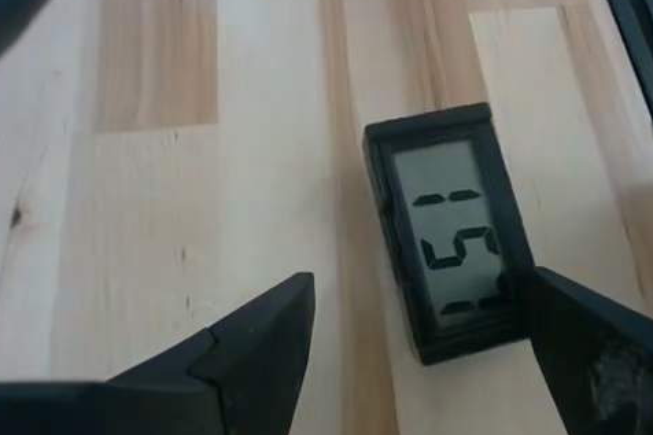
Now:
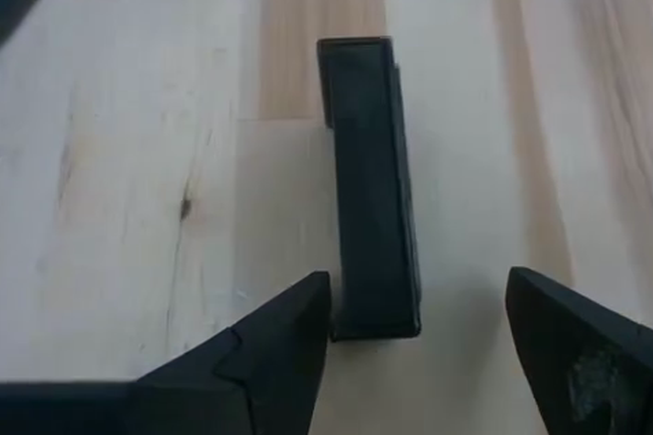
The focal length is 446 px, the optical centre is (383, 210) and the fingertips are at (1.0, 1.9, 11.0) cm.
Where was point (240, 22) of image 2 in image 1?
[81, 46]
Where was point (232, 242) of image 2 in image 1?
[59, 247]
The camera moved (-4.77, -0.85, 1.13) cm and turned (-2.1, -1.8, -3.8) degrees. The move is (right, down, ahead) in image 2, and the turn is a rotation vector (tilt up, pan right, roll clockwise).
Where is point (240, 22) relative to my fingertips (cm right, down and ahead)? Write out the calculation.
Same point in image 1: (81, 46)
Lens distortion: small
Without the rotation = (81, 46) rotated by (2.1, 1.8, 3.8) degrees = (109, 12)
Parallax in x = 109 − 240 = -131 px
Pixels from centre = 109 − 383 = -274 px
Depth = (focal length × move right − pixels from centre × move ahead) ÷ parallax = (446 × (-4.77) − (-274) × 1.13) ÷ (-131) = (-2127.42 − (-309.62)) ÷ (-131) = -1817.8 ÷ (-131) = 13.9 cm
Right of the camera = (x − centre x) × depth ÷ focal length = (240 − 383) × 13.9 ÷ 446 = -4.5 cm
Down from the camera = (y − centre y) × depth ÷ focal length = (22 − 210) × 13.9 ÷ 446 = -5.9 cm
Offset = (right, down, depth) − fingertips = (-4.5, -5.9, 13.9) − (1.0, 1.9, 11.0) = (-5.5, -7.8, 2.9) cm
Would the fingertips close on that exact spot? no
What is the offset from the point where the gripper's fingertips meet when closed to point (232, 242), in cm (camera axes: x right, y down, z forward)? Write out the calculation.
Same point in image 1: (59, 247)
Lens distortion: small
Without the rotation = (59, 247) rotated by (2.1, 1.8, 3.8) degrees = (79, 209)
Parallax in x = 79 − 232 = -153 px
Pixels from centre = 79 − 383 = -304 px
Depth = (focal length × move right − pixels from centre × move ahead) ÷ parallax = (446 × (-4.77) − (-304) × 1.13) ÷ (-153) = (-2127.42 − (-343.52)) ÷ (-153) = -1783.9 ÷ (-153) = 11.7 cm
Right of the camera = (x − centre x) × depth ÷ focal length = (232 − 383) × 11.7 ÷ 446 = -4.0 cm
Down from the camera = (y − centre y) × depth ÷ focal length = (242 − 210) × 11.7 ÷ 446 = 0.8 cm
Offset = (right, down, depth) − fingertips = (-4.0, 0.8, 11.7) − (1.0, 1.9, 11.0) = (-5.0, -1.1, 0.7) cm
Would the fingertips close on that exact spot? maybe
